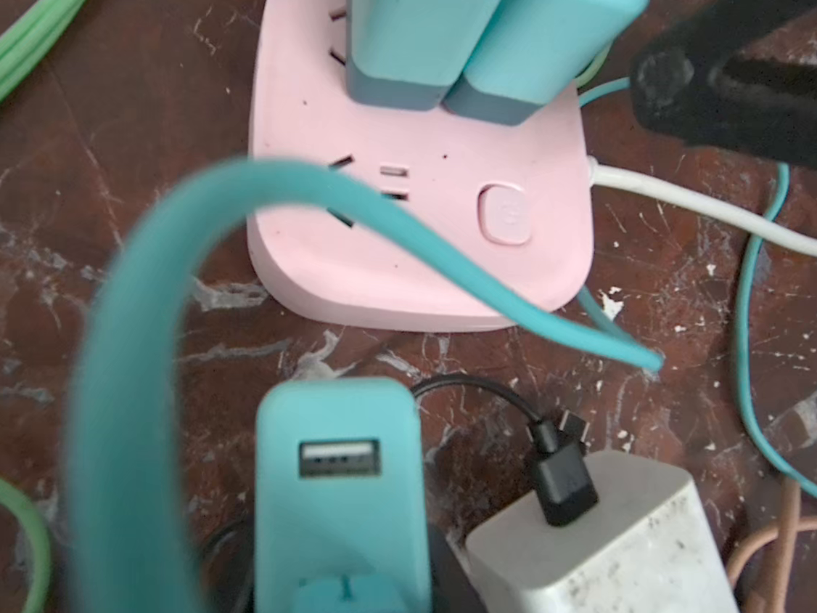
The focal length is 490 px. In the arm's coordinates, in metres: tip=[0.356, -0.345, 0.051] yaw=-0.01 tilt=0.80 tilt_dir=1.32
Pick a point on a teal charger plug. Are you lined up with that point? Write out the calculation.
Teal charger plug: at (342, 571)
Where the gripper would land if it went straight down: (338, 557)
Offset right in the picture: about -0.005 m
Offset up in the picture: about 0.004 m
Picture right, in the arm's axes = (cos(yaw), sin(yaw)) = (cos(-0.01), sin(-0.01)) = (1.000, -0.010)
Picture up, in the arm's axes = (-sin(yaw), cos(yaw)) = (0.010, 1.000)
Move = offset right * picture right + offset up * picture up = -0.005 * (1.000, -0.010) + 0.004 * (0.010, 1.000) = (-0.005, 0.004) m
New position = tip + move = (0.356, -0.345) + (-0.005, 0.004) = (0.351, -0.341) m
Length of the move = sqrt((-0.005)^2 + 0.004^2) = 0.006 m
Lined up (within 0.02 m)? 0.006 < 0.02, so yes
